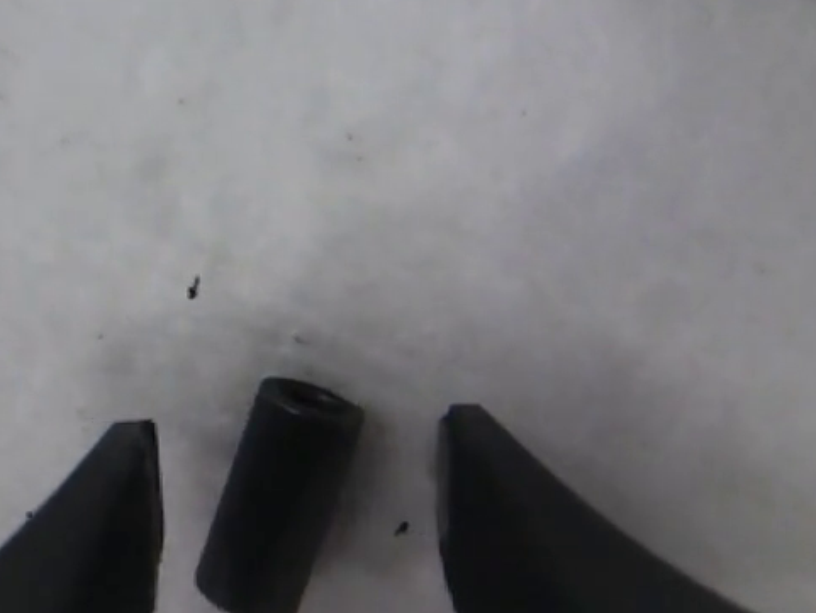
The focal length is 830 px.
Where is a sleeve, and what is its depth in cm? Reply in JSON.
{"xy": [280, 523], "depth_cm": 12.8}
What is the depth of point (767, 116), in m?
0.135
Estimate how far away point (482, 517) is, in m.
0.098
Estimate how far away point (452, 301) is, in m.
0.140
